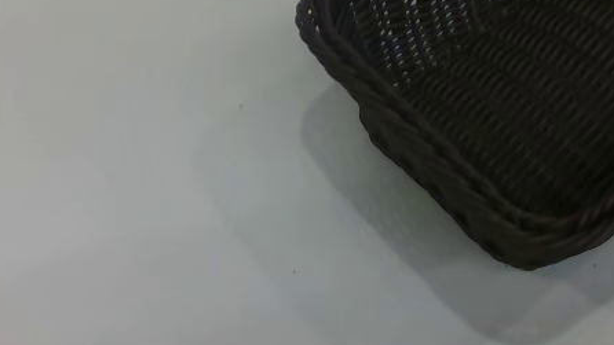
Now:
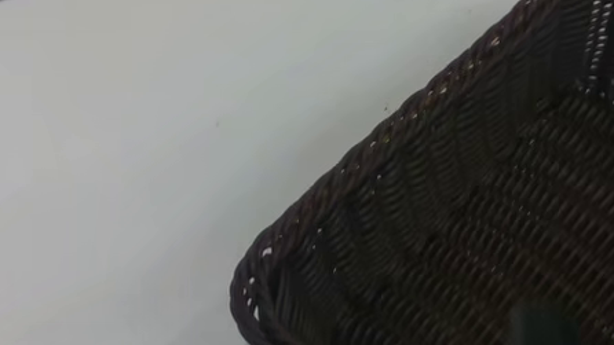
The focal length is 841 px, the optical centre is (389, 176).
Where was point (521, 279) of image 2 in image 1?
[557, 70]
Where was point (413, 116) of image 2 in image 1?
out of view
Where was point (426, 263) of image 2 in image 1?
[472, 53]
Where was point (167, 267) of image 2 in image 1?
[244, 45]
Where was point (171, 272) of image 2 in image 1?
[247, 50]
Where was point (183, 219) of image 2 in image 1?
[262, 11]
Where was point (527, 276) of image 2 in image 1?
[564, 68]
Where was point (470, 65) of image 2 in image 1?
out of view
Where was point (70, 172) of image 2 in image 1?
out of view
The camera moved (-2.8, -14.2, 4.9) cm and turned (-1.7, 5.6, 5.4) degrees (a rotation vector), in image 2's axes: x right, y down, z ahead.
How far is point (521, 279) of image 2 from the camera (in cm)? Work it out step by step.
In image 1: (557, 70)
Lens distortion: small
Corrected for the turn = (557, 70) rotated by (1.7, -5.6, -5.4) degrees = (462, 35)
Disparity in y = 35 - 279 = -244 px
Pixels from centre = 35 - 176 = -141 px
Depth = (focal length * move down - pixels from centre * move ahead) / disparity = (841 * (-14.2) - (-141) * 4.9) / (-244) = (-11942.2 - (-690.9)) / (-244) = -11251.3 / (-244) = 46.1 cm
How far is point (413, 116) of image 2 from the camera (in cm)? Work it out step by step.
In image 1: out of view, so can't triangulate
Depth by eye ≈ 41.8 cm
